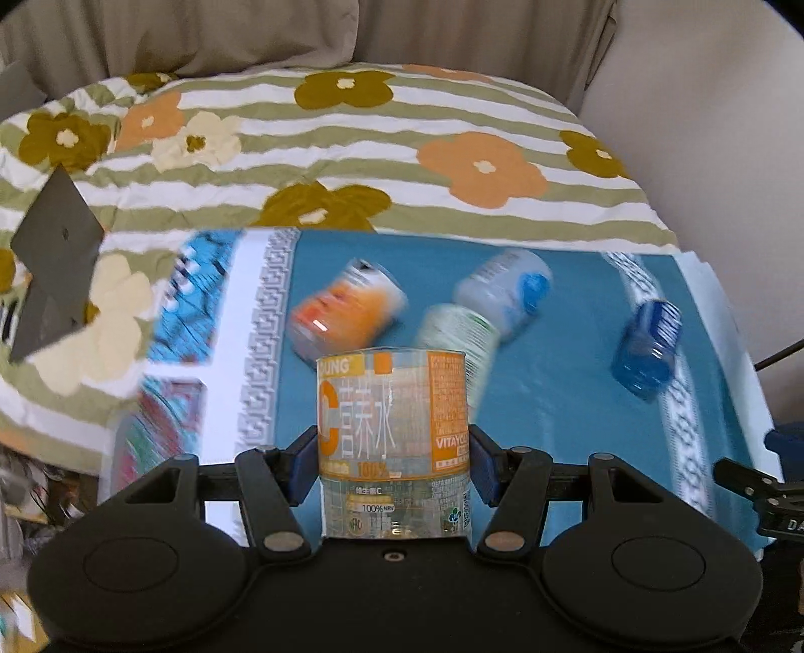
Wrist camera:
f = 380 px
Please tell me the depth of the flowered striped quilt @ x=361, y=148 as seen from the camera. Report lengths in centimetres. 72.5 centimetres
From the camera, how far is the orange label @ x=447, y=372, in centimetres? 12.4 centimetres
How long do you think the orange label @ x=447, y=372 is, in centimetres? 4.0 centimetres
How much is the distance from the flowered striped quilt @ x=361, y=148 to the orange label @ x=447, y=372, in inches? 29.5 inches
